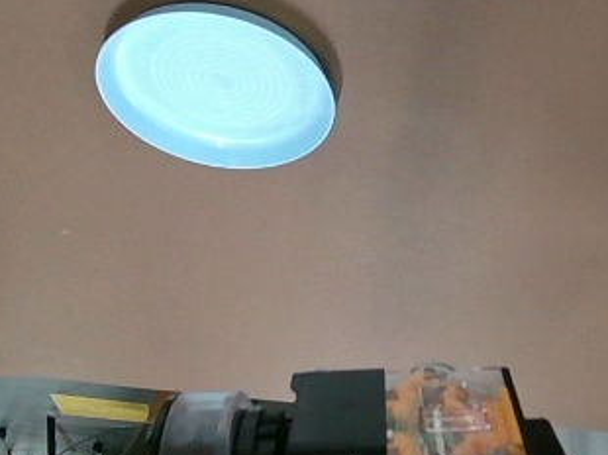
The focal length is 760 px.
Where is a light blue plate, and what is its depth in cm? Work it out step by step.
Location: (202, 79)
Edge pixels: (103, 47), (332, 124)
Size in pixels = sqrt((332 - 103)^2 + (124 - 47)^2) = 242 px
True size: about 18.7 cm
Depth = focal length * true size / size in pixels = 760 * 18.7 / 242 = 58.7 cm
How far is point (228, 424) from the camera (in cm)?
12.9
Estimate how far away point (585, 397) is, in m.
1.197
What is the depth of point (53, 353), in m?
1.136
